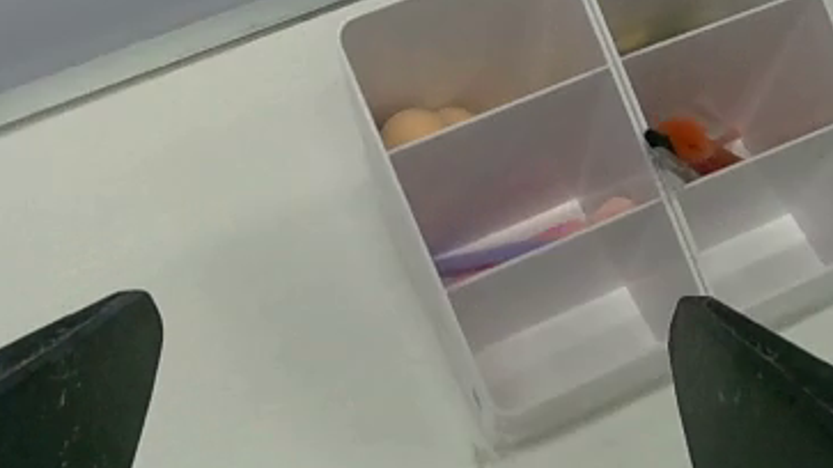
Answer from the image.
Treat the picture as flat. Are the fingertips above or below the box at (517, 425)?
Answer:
Above.
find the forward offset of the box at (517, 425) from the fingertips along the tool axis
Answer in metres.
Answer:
0.078 metres.
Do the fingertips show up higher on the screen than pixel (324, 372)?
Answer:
Yes.
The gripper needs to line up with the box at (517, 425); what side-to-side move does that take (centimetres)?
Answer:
Right by 3.3 centimetres.
